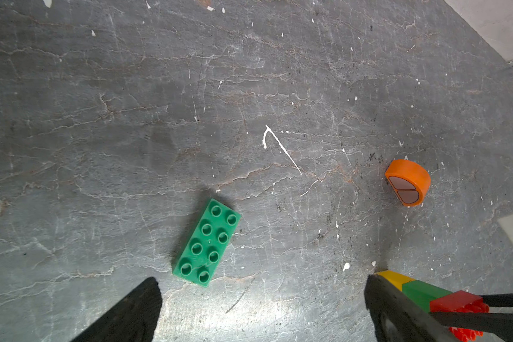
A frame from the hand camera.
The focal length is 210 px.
- width of the loose green brick in scene (metres): 0.031
- the loose green brick depth from viewpoint (metres): 0.181
- distance from the loose green brick at (206, 241) to the orange cap at (408, 183) (metres): 0.282
- the orange cap depth value (metres): 0.300
